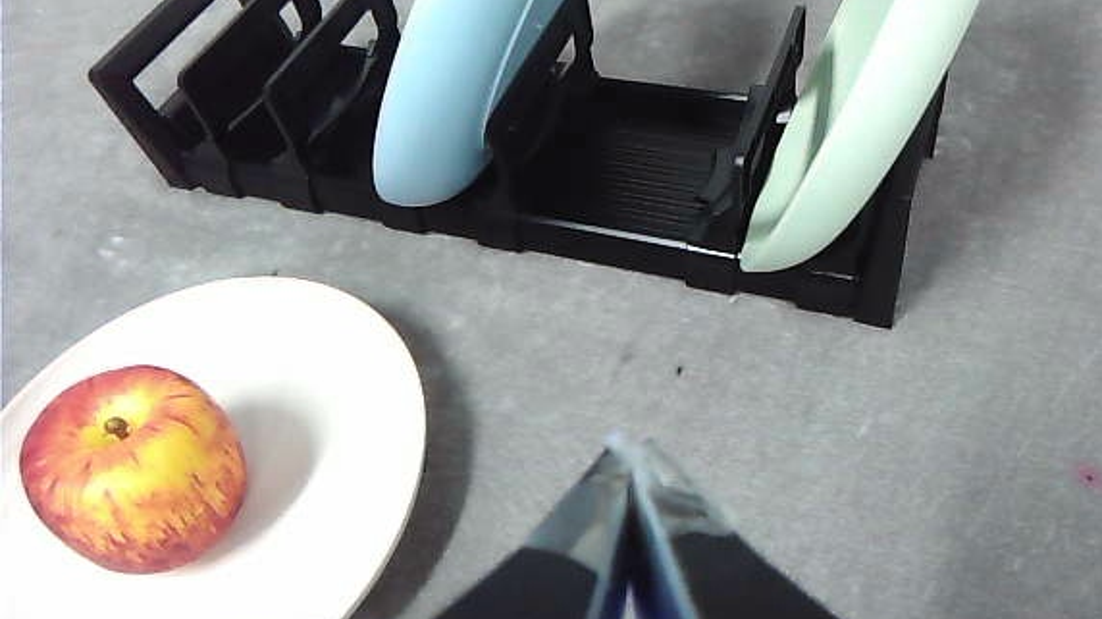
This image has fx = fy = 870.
Prompt: Width of the apple please. Give it in centimeters.
Response: Roughly 7.8cm.

Prompt: Give me the depth of the apple. Give it in centimeters.
Response: Roughly 30.0cm.

